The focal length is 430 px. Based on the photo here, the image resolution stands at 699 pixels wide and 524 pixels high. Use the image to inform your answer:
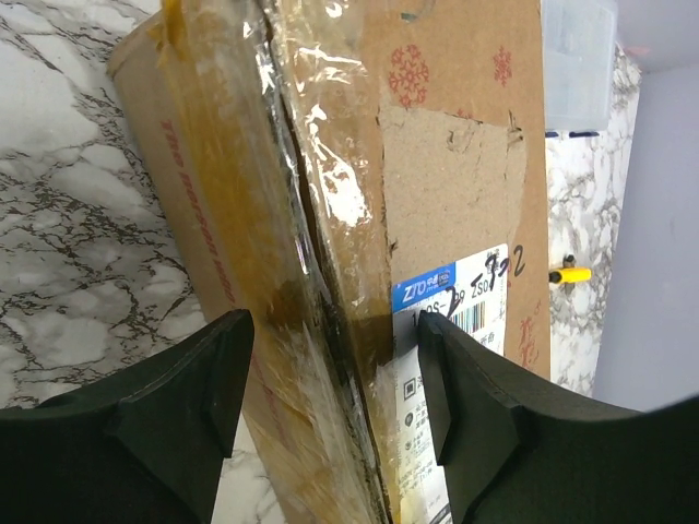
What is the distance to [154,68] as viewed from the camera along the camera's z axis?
0.14 metres

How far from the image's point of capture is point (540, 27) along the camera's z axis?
0.582 ft

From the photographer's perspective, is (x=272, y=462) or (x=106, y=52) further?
(x=272, y=462)

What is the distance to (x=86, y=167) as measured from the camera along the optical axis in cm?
18.0

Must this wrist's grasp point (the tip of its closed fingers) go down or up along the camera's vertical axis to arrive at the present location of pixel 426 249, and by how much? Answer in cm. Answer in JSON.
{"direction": "up", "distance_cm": 2.5}

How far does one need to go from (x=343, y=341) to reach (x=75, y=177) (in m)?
0.14

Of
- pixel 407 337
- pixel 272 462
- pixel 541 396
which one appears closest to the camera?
pixel 541 396

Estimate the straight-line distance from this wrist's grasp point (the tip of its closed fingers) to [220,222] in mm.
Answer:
53

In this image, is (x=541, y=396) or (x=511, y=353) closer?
(x=541, y=396)

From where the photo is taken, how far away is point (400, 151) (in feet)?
0.43

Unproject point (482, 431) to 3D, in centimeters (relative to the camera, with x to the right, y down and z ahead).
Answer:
(2.4, 3.1, 8.0)

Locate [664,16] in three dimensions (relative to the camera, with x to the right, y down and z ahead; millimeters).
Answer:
(405, -326, 552)

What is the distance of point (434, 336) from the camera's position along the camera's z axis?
0.12 meters

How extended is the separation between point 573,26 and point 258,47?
16.50 inches

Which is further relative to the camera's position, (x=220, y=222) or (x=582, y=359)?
(x=582, y=359)

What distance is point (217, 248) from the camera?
163mm

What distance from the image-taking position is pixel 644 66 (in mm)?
704

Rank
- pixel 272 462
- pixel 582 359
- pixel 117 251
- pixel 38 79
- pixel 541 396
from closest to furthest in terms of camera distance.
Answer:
1. pixel 541 396
2. pixel 38 79
3. pixel 117 251
4. pixel 272 462
5. pixel 582 359

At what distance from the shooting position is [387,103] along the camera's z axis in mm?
123

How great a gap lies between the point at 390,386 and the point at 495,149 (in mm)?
99

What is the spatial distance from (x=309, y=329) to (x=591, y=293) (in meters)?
0.69

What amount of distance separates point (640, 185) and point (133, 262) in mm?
828

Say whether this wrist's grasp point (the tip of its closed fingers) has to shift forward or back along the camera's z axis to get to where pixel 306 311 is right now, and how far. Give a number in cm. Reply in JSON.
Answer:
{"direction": "back", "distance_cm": 2.7}

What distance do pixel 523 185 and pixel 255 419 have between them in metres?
0.18

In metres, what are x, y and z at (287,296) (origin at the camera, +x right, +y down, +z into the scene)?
(-0.020, 0.009, 0.128)

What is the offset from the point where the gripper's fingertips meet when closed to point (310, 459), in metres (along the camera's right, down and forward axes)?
(-0.011, 0.062, 0.031)

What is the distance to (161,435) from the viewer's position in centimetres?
7.9
